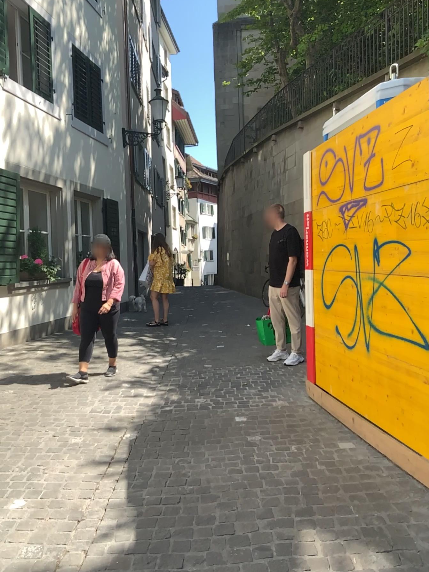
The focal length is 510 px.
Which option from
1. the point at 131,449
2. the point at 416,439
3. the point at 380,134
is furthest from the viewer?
the point at 131,449

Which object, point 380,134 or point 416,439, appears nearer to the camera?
point 416,439

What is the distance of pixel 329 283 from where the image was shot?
4092mm

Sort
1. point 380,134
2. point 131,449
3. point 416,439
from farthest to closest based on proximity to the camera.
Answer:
point 131,449 > point 380,134 > point 416,439

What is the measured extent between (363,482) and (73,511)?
5.22 ft

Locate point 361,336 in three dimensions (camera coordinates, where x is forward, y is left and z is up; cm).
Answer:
(353, -101, -35)

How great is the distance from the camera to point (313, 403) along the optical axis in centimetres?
435

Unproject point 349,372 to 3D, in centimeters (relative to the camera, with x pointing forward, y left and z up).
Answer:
(377, -99, -63)

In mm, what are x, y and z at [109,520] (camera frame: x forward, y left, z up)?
(2602, 534, -1193)

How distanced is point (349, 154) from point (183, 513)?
2.54 metres

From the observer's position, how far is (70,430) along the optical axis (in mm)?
3921

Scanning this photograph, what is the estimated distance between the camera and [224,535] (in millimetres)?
2418

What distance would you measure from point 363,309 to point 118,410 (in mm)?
2243

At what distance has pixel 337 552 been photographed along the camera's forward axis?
7.34 ft

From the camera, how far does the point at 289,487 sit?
286 centimetres

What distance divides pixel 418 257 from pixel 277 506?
4.98ft

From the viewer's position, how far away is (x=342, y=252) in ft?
12.5

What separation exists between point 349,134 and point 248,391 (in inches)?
97.6

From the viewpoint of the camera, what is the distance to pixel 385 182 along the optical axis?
3.05 meters

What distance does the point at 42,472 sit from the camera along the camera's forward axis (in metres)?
3.15

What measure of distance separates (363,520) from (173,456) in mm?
1346
